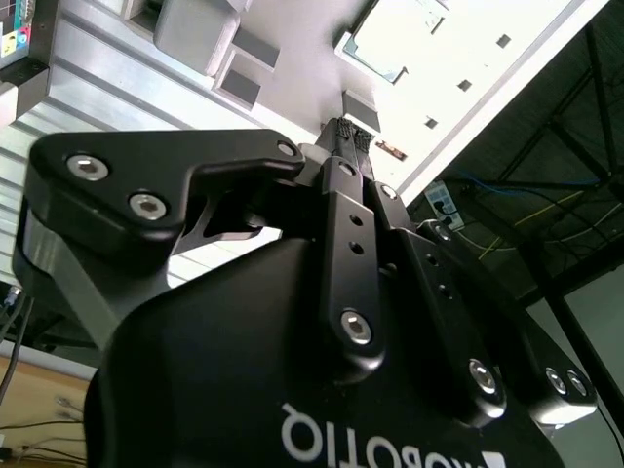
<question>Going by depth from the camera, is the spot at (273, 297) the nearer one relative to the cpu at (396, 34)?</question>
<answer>Yes</answer>
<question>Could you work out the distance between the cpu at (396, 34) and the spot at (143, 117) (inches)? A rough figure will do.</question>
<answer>About 9 in</answer>
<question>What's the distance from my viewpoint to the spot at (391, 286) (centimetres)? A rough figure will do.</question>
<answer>About 10 cm</answer>
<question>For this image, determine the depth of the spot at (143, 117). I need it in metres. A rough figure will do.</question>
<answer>About 0.34 m</answer>
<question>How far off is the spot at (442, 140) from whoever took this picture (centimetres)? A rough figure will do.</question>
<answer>About 35 cm</answer>
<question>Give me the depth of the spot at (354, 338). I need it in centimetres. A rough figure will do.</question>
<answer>About 7 cm</answer>
